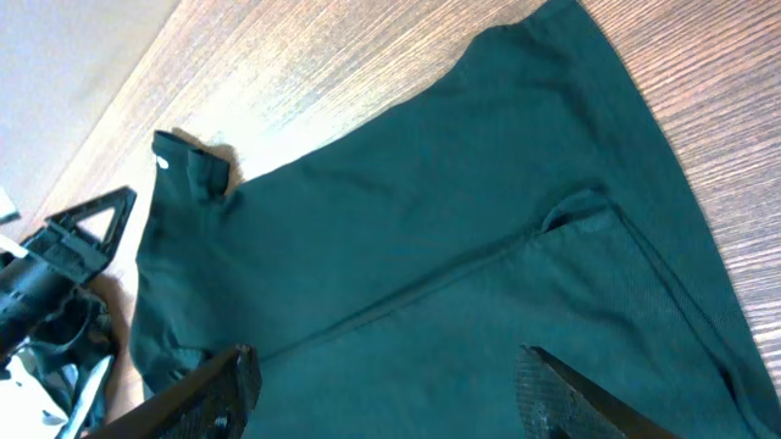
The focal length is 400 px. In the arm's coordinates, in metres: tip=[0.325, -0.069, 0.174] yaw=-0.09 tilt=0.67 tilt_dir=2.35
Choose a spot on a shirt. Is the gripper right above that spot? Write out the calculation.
Shirt: at (403, 232)
Where the gripper would land: (538, 271)
Offset right in the image ≈ -0.099 m
Offset up in the image ≈ 0.022 m
Image right, in the arm's axes = (cos(yaw), sin(yaw)) = (cos(-0.09), sin(-0.09)) = (0.996, -0.090)
Image up, in the arm's axes = (-sin(yaw), cos(yaw)) = (0.090, 0.996)
Move = offset right * image right + offset up * image up = -0.099 * (0.996, -0.090) + 0.022 * (0.090, 0.996) = (-0.097, 0.031) m
Goal = tip + move = (0.325, -0.069) + (-0.097, 0.031) = (0.228, -0.038) m
Length of the move = sqrt((-0.097)^2 + 0.031^2) = 0.102 m
Lined up (within 0.02 m)? 0.102 >= 0.02, so no
